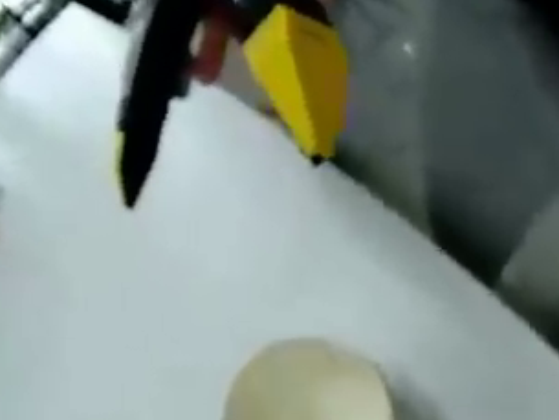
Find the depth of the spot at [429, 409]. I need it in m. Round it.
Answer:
0.19 m
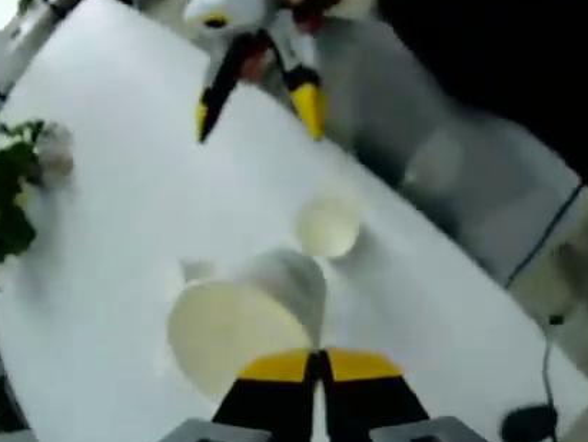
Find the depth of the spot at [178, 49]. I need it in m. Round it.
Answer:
0.59 m
